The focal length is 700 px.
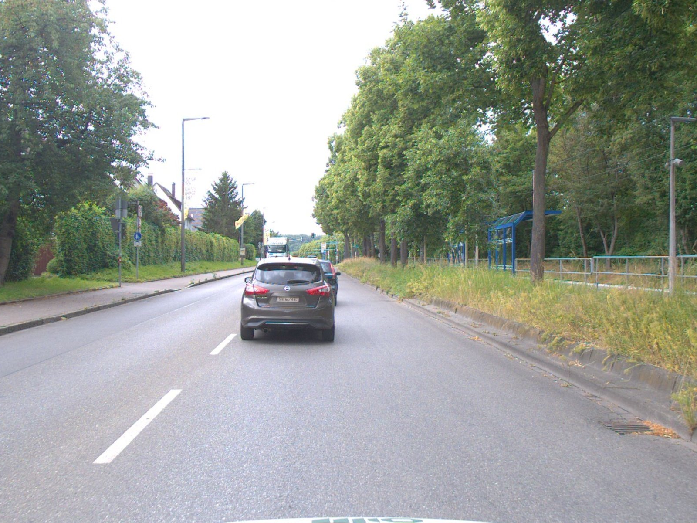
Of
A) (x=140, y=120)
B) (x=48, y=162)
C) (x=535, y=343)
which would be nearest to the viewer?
(x=535, y=343)

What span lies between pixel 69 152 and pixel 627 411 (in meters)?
23.0

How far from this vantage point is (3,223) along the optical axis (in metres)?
28.2

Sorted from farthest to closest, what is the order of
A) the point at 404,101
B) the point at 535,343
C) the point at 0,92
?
the point at 0,92, the point at 404,101, the point at 535,343

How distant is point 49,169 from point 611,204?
36121 millimetres

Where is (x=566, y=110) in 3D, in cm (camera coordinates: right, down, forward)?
(567, -375, 1840)

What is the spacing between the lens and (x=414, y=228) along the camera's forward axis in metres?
33.3

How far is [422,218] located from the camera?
33994 mm

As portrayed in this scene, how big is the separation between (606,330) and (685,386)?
8.67 ft

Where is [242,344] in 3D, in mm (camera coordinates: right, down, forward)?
(-1913, 1415, 12635)

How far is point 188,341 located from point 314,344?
7.67 ft

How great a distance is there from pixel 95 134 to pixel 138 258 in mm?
13622

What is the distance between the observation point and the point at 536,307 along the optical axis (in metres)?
13.3

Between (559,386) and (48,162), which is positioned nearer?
(559,386)

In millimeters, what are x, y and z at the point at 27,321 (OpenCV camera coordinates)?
(-7527, 1346, 16298)

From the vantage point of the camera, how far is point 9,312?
61.0 ft

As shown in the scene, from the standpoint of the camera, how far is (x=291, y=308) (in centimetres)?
1243

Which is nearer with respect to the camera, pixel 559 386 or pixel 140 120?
pixel 559 386

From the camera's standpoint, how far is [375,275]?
40.8 m

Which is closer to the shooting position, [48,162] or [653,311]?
[653,311]

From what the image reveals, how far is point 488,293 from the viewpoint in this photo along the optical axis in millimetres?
16449

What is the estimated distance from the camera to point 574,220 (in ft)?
183

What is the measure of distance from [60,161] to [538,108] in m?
16.5
